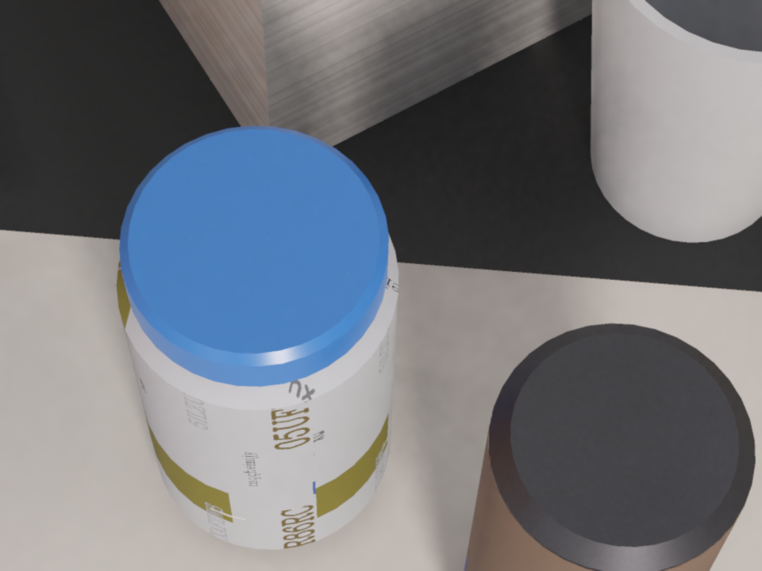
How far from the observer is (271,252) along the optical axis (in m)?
0.420

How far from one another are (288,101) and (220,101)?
0.154ft

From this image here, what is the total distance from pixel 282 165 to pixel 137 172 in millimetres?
146

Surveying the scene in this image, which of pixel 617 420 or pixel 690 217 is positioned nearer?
pixel 617 420

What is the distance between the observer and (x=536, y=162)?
22.44 inches

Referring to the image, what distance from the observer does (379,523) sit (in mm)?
523

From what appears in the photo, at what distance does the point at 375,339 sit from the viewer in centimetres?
43.2

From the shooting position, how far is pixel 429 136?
0.573m

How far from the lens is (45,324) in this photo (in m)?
0.546

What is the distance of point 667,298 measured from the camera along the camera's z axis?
21.75 inches

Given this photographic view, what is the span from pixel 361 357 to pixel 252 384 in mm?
26

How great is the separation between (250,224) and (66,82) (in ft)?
0.574

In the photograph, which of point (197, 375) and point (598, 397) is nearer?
point (598, 397)

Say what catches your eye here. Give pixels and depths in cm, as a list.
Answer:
- jar (262,332): 41.2 cm

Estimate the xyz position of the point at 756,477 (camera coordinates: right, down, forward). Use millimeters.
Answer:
(100, 51, 530)

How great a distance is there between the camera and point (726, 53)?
1.486ft

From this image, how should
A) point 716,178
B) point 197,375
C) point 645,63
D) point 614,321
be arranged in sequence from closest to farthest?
point 197,375, point 645,63, point 716,178, point 614,321

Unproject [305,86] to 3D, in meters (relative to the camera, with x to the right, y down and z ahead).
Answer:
(-0.020, -0.054, 0.533)
